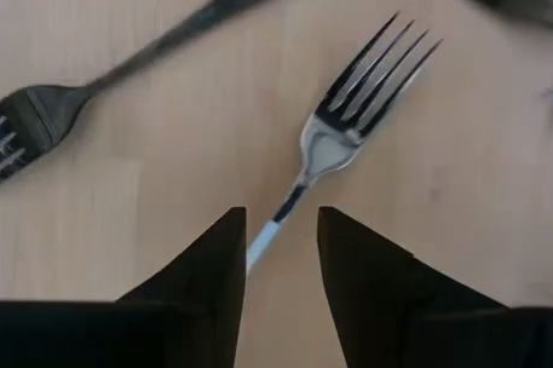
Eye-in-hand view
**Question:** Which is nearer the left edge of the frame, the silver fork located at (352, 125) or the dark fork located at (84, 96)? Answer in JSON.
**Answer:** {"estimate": "the dark fork"}

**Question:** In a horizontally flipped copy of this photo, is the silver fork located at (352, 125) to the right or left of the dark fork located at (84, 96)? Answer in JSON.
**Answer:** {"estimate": "left"}

